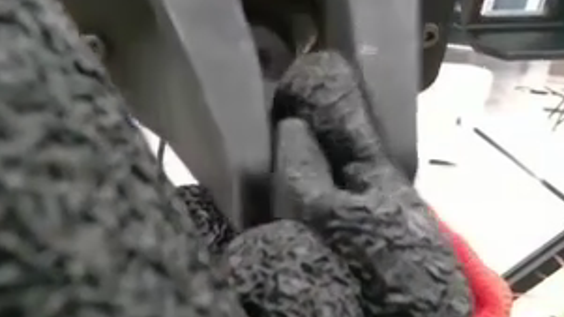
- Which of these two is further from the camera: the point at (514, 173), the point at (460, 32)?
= point at (514, 173)
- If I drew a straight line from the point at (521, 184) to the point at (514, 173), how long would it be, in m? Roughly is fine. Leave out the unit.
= 0.2
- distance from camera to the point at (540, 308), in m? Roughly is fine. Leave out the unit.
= 0.6
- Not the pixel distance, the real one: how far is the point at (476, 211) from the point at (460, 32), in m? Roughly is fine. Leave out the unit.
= 3.3
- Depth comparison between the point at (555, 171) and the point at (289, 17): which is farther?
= point at (555, 171)
